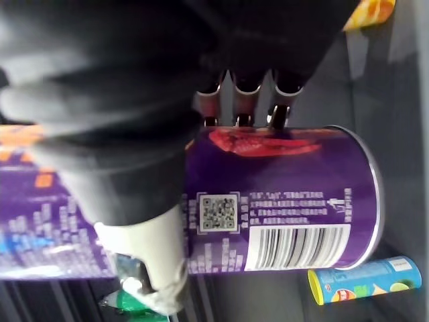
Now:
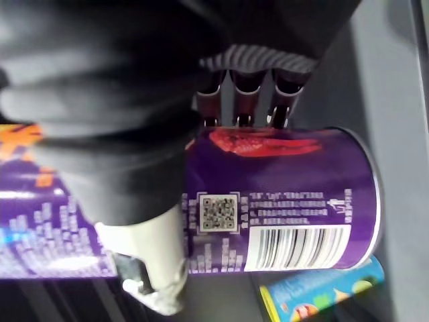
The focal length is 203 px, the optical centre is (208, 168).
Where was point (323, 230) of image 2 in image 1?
moved
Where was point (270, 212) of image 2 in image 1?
moved
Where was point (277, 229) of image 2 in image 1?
moved
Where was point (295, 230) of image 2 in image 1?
moved
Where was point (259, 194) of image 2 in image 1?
moved
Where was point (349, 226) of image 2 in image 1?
moved
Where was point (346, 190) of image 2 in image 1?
moved
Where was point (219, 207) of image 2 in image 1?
moved
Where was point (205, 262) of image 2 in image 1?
moved
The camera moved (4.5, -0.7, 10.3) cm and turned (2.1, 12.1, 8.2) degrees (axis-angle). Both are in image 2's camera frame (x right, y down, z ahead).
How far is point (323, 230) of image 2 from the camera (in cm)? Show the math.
Same point in image 1: it moved, so can't triangulate
Estimated depth ≈ 9.2 cm
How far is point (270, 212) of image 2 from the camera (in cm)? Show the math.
Same point in image 1: it moved, so can't triangulate
Estimated depth ≈ 9.0 cm
